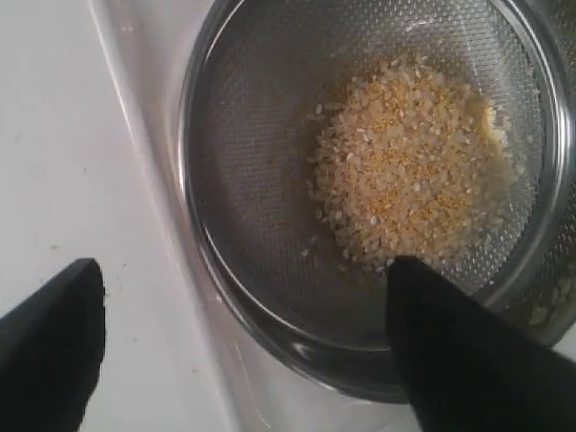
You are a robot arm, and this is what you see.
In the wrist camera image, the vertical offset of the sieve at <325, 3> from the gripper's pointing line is 5.3 centimeters up.
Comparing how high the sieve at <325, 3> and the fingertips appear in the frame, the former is higher.
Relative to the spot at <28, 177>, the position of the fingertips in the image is lower.
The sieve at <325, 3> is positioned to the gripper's right.
